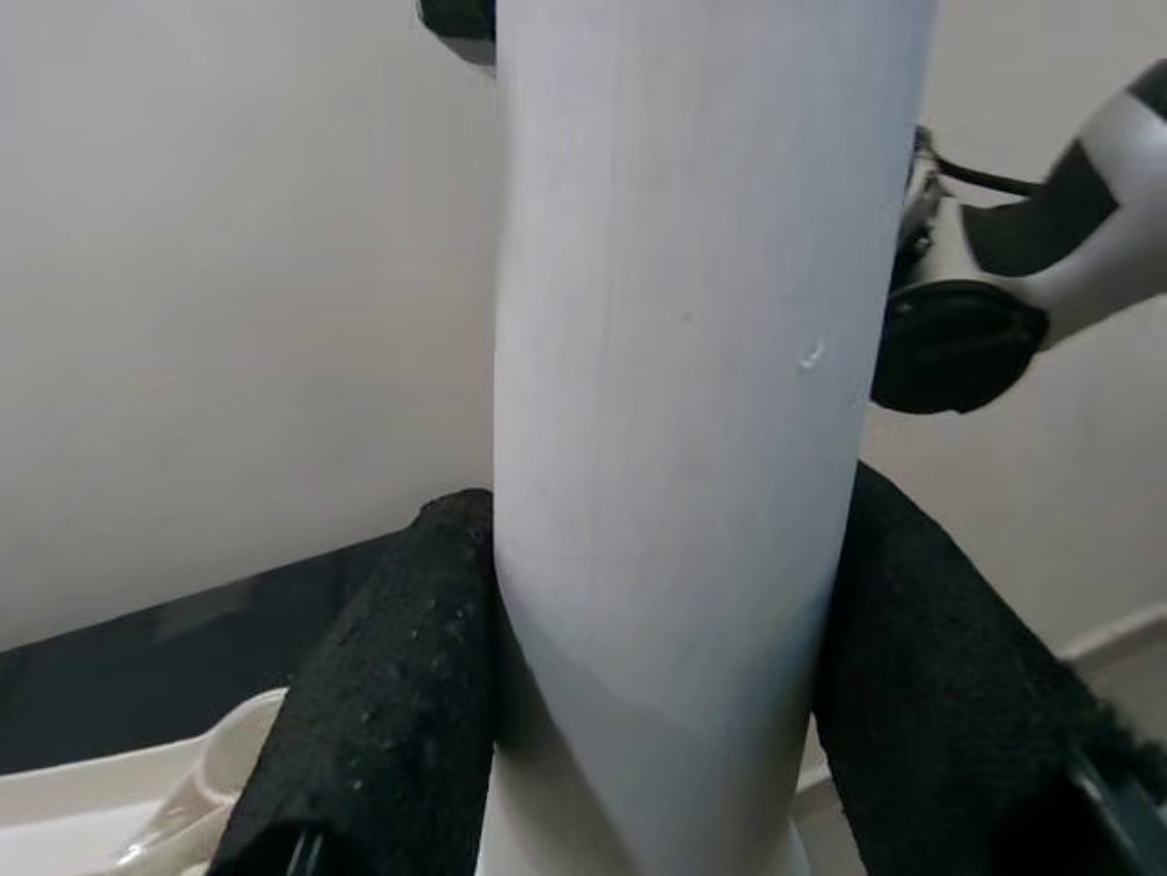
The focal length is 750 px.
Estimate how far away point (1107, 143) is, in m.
0.247
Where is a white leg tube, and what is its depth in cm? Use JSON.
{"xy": [712, 146], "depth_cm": 5.5}
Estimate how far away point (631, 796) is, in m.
0.075
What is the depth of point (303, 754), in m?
0.056
